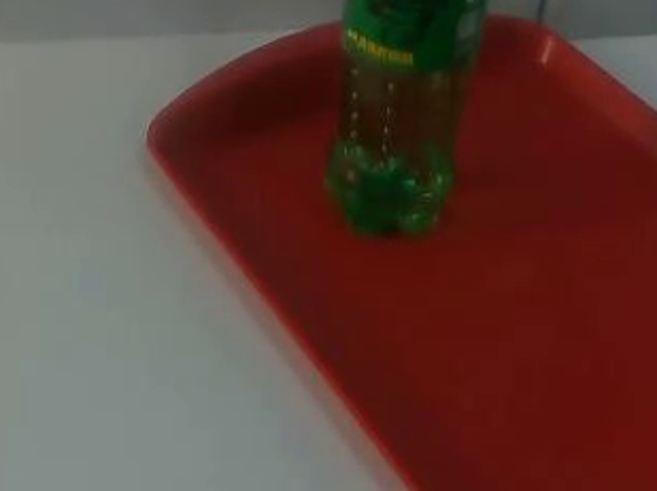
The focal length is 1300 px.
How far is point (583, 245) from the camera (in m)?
0.633
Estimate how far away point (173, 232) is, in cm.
63.7
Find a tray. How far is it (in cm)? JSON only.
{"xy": [634, 373], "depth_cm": 57.4}
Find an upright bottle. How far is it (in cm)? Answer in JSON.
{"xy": [411, 56], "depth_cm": 56.0}
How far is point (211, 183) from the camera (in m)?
0.660
